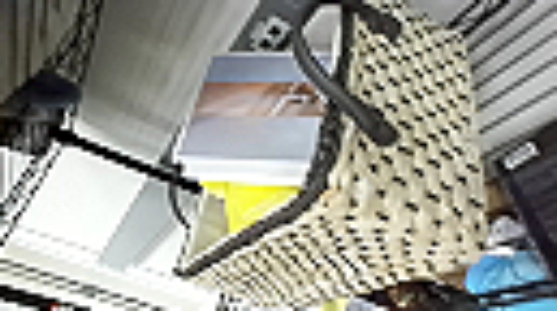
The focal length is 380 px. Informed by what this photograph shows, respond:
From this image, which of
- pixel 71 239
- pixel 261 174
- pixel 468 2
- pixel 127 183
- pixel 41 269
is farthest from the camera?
pixel 41 269

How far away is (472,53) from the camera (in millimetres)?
555

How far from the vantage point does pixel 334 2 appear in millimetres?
349

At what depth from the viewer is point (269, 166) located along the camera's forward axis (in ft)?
1.239

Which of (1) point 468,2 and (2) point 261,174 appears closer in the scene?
(2) point 261,174

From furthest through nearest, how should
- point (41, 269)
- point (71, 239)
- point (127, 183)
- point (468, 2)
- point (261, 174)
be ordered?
point (41, 269)
point (71, 239)
point (127, 183)
point (468, 2)
point (261, 174)

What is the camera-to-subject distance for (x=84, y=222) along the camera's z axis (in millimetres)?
1309

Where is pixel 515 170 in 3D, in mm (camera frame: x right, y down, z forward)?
(373, 24, 582)

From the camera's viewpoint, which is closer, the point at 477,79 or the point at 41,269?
the point at 477,79

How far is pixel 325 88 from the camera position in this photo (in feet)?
0.933

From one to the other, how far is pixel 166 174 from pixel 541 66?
753mm

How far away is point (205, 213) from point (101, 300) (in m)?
2.353

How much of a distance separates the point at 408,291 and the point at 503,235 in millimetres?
194

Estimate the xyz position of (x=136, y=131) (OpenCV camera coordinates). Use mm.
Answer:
(-327, -55, 872)

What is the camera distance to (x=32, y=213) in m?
1.337

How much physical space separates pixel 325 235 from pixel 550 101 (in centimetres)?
45.5

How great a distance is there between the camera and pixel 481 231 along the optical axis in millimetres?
311

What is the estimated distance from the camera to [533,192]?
545 millimetres

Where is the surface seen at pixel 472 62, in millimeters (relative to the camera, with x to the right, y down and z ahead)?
(297, -142, 564)

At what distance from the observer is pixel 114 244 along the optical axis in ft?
4.496

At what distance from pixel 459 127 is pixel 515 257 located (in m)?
0.315

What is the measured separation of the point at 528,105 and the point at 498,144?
0.084m

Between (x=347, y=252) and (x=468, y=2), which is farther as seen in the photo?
(x=468, y=2)
